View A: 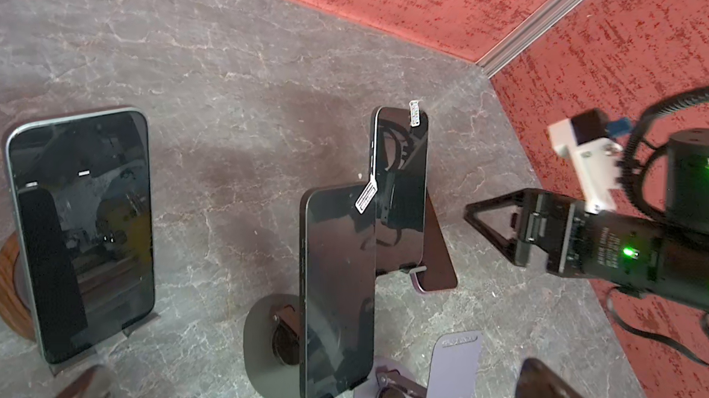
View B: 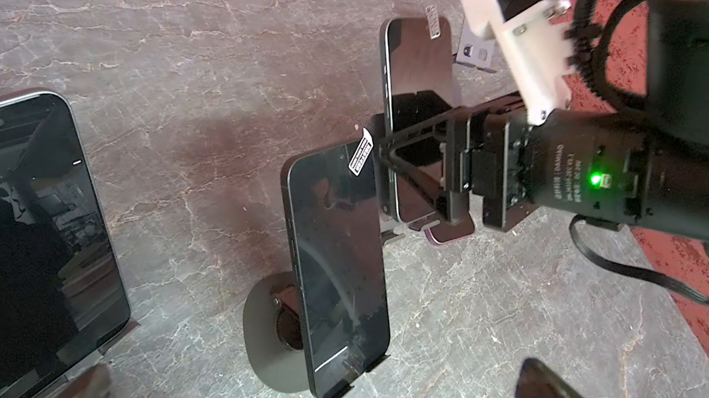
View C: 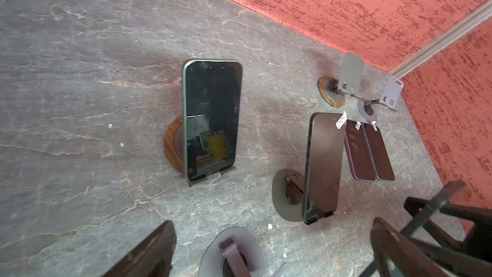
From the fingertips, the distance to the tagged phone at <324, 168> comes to 20.5 cm.
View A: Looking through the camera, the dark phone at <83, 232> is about 23.1 cm away.
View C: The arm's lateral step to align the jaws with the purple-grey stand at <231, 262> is 4.9 cm left.
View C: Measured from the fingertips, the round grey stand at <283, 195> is 25.7 cm away.
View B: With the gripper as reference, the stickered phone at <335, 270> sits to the right.
